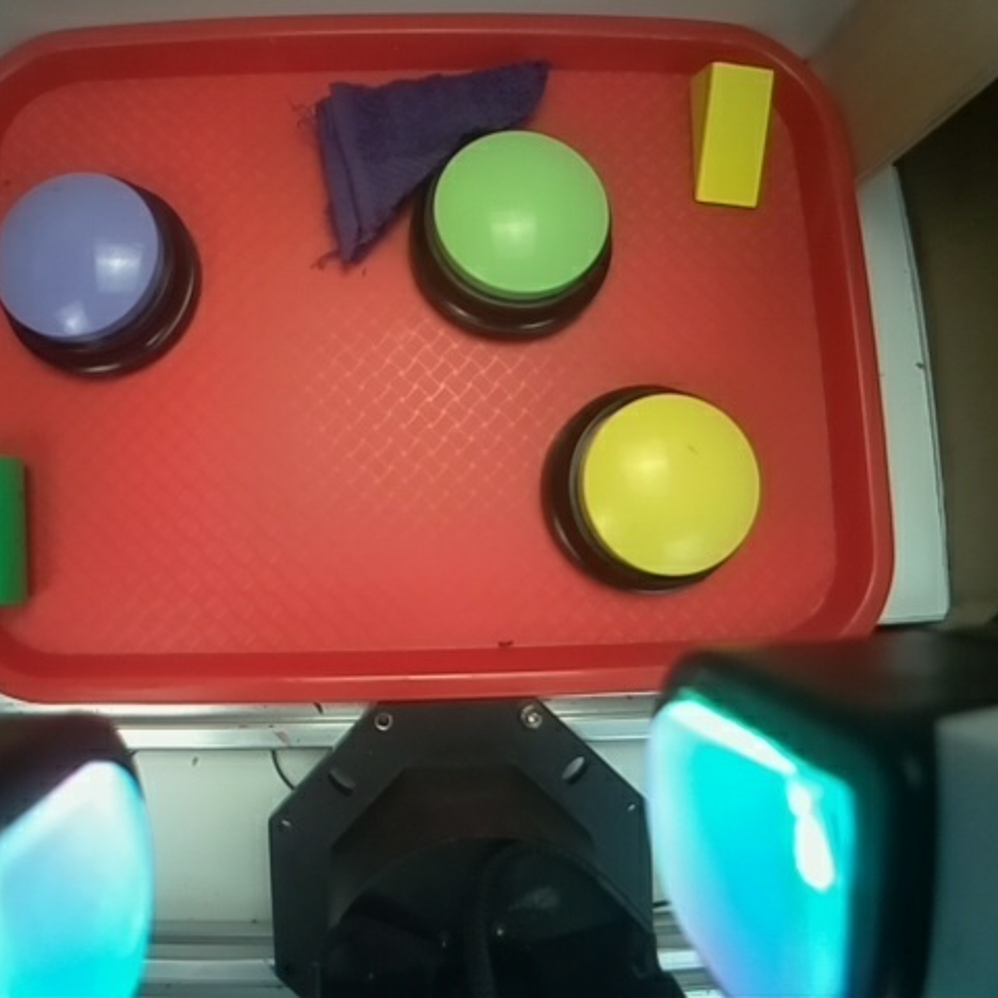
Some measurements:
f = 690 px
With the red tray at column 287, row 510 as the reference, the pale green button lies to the right in the picture.
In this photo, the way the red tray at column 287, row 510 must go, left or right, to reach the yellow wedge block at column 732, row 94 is right.
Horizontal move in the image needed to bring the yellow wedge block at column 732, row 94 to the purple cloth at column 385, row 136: left.
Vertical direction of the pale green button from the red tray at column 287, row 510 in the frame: up
